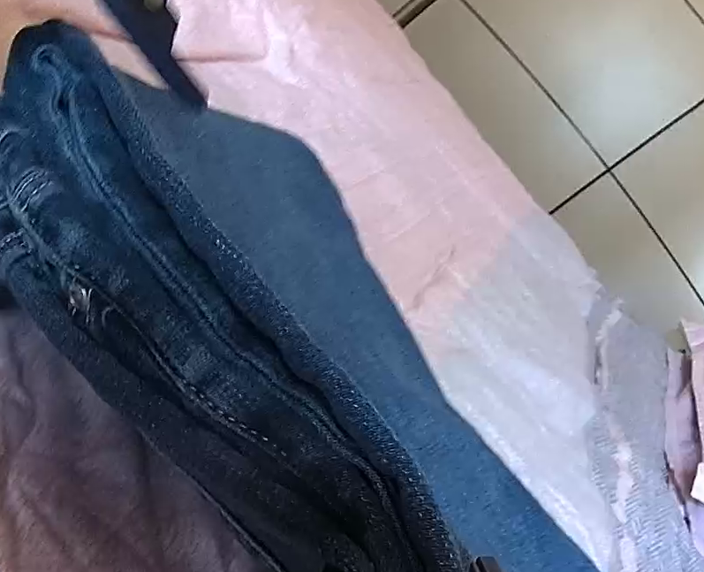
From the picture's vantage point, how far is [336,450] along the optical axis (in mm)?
126

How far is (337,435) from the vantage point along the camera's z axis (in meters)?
0.13

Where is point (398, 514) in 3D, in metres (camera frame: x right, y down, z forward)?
(0.009, 0.043, 0.120)

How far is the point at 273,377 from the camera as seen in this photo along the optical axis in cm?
13.3

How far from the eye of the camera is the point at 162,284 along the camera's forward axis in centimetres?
13.9

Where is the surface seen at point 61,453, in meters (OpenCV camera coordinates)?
(-0.085, 0.044, 0.173)

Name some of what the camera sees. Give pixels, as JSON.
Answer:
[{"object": "jeans", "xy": [257, 264]}]

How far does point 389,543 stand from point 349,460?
0.059ft

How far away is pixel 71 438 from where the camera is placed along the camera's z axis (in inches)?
6.99

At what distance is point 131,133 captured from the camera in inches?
5.77

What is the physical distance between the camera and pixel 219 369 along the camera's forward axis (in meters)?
0.13

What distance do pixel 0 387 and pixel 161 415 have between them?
0.07 metres

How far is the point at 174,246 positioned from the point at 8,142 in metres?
0.06

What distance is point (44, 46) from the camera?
154 millimetres
